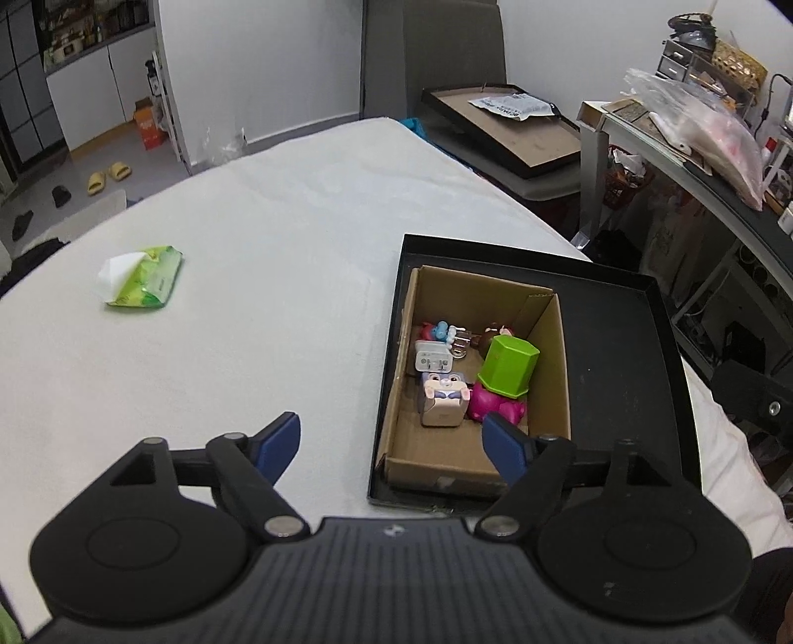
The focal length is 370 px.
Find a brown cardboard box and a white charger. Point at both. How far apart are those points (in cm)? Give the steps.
Brown cardboard box: at (550, 347), depth ≈ 33.1 cm
White charger: at (432, 360), depth ≈ 34.5 cm
Difference in the image plane ≈ 11.4 cm
Depth difference = 34.5 - 33.1 = 1.4 cm
Distance = sqrt(difference in the image plane^2 + depth difference^2) = sqrt(11.4^2 + 1.4^2) = 11.5 cm
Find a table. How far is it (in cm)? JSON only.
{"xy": [248, 297], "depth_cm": 43.8}
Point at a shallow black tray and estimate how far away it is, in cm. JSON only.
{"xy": [620, 347], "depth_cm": 42.4}
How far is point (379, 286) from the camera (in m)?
0.46
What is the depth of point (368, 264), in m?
0.48
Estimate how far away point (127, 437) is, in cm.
31.8
